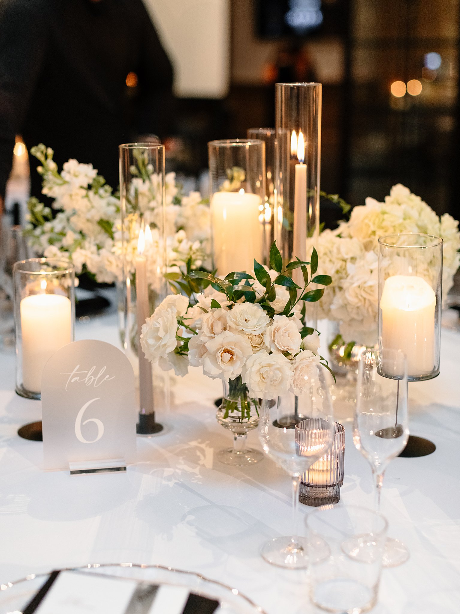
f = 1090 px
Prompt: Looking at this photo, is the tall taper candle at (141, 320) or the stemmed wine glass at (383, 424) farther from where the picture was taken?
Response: The tall taper candle.

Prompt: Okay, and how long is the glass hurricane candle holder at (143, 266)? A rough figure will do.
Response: 35 cm.

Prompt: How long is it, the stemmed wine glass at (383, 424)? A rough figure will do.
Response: 22 cm.

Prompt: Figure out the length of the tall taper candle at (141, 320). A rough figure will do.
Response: 22 cm.

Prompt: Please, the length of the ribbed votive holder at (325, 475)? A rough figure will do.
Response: 9 cm.

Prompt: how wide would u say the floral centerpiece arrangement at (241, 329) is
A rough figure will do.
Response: 18 cm.

